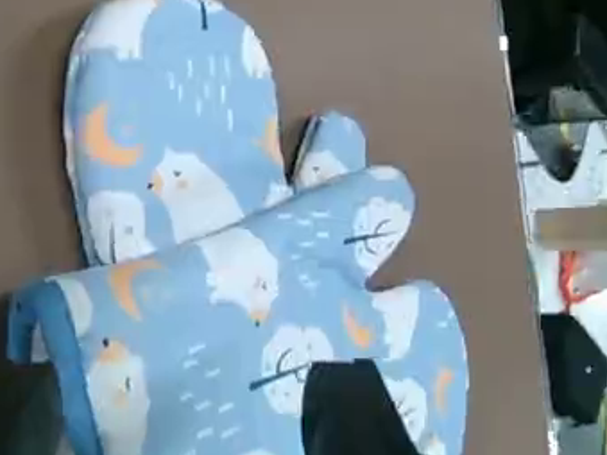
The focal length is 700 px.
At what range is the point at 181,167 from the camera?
269 mm

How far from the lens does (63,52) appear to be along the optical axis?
25.3 cm

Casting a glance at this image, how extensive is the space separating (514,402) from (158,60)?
0.365m

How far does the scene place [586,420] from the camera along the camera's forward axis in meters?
1.897

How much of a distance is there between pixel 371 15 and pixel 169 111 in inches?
7.18

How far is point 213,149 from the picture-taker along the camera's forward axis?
11.12 inches

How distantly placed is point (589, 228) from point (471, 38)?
1.539m

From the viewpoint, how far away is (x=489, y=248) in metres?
0.487

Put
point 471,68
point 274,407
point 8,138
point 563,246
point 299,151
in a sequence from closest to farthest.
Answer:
point 8,138 → point 274,407 → point 299,151 → point 471,68 → point 563,246

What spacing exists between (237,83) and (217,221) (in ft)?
0.198

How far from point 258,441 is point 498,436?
27.0 centimetres

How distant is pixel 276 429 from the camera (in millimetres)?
273

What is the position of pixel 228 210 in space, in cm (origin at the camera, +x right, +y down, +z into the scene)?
(-3.2, -0.8, 28.9)

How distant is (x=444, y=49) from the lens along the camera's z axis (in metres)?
0.456

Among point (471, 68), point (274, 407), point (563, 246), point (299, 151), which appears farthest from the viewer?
point (563, 246)

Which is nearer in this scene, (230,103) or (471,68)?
(230,103)

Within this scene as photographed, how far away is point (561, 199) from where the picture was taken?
2097mm

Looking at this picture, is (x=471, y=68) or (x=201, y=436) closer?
(x=201, y=436)

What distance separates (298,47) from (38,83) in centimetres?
14.9

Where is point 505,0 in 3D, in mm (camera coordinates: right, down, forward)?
(339, -384, 1177)

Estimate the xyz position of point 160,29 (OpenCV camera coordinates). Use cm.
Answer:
(-5.6, -7.7, 25.9)

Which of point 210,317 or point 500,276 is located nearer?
point 210,317

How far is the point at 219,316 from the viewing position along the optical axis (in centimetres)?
25.2
